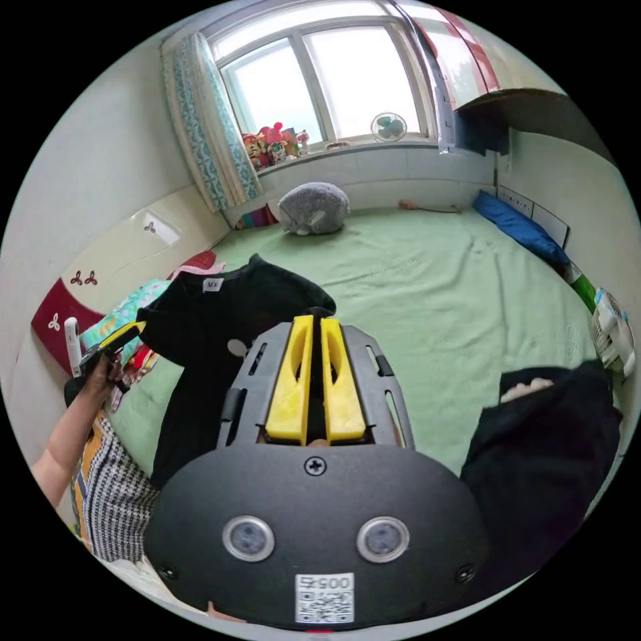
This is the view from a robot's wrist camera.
Would you say the point at (467, 270) lies more than 10 in from where the camera is? Write 1 for yes and 0 for no. 1
From the camera, how far is the point at (356, 194), in inches? Use a full sentence. Looking through the camera, the point at (356, 194) is about 45.7 in away.
Work out how far the point at (238, 455) is from the camera's viewpoint. Report lengths in inches. Use a full sentence. The point at (238, 455) is at a depth of 1.8 in.
Checking: how far is the point at (368, 280) from my camera right now, in inches? Use a full sentence. The point at (368, 280) lies at roughly 23.8 in from the camera.
